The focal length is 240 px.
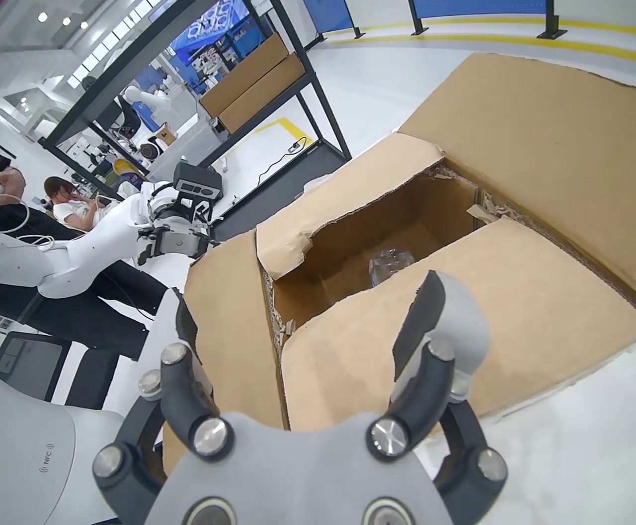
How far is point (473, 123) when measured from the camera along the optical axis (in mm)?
230

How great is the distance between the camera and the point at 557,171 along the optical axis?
0.166 meters

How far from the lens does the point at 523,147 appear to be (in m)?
0.189

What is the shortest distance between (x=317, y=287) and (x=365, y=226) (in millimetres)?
134

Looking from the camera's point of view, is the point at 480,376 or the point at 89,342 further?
the point at 89,342

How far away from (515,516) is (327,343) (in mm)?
234

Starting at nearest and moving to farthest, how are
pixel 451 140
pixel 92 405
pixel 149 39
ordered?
1. pixel 451 140
2. pixel 149 39
3. pixel 92 405

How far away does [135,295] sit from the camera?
2.907ft

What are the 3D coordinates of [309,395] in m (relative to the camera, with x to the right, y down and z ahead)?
(-0.004, 0.101, 0.188)

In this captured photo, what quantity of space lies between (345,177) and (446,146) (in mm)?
117

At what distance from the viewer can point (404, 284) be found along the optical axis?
19.9 centimetres

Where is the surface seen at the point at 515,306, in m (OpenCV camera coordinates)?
(0.128, 0.026, 0.150)

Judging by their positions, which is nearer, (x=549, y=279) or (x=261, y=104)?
(x=549, y=279)

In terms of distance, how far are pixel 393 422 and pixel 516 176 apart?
221 mm

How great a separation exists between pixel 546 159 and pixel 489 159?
0.042 m

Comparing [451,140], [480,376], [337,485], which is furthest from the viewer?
[451,140]

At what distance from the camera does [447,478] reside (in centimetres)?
6.7

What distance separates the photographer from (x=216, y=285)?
31.2cm

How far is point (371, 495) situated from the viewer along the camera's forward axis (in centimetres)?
5.0

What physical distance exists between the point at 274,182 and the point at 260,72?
408 mm

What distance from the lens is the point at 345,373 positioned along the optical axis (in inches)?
7.21

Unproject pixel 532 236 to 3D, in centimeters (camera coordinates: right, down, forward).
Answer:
(15.4, -2.1, 16.3)

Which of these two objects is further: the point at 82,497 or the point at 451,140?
the point at 82,497
